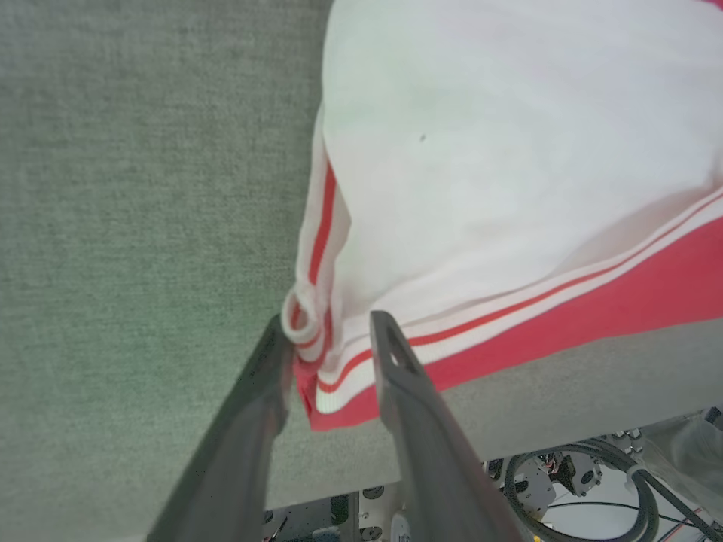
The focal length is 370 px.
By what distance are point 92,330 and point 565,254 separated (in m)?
0.157

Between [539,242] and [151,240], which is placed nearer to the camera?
[151,240]

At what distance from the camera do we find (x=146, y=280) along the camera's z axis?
0.335ft

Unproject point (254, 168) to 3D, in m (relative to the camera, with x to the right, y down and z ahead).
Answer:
(-0.029, -0.028, 0.099)

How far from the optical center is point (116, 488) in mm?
131

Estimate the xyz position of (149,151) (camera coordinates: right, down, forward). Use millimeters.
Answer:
(-55, -31, 91)

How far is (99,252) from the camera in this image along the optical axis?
3.77 inches

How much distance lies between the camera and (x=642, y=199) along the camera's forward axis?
13.3 centimetres

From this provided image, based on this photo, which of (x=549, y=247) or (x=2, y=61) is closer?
(x=2, y=61)

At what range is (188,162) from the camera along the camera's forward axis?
94mm

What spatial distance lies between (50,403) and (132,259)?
59mm

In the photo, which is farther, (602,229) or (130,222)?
(602,229)

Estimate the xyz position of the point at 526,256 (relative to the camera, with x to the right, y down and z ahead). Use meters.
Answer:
(0.057, -0.005, 0.131)

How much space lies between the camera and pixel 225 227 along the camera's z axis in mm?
102

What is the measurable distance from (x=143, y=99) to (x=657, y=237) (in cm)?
17.7

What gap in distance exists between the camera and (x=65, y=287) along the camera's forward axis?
0.097m

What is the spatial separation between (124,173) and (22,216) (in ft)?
0.095

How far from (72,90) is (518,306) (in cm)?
15.0

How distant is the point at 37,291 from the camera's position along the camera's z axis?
0.095m

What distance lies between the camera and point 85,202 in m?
0.090

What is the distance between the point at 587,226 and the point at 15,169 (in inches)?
6.79
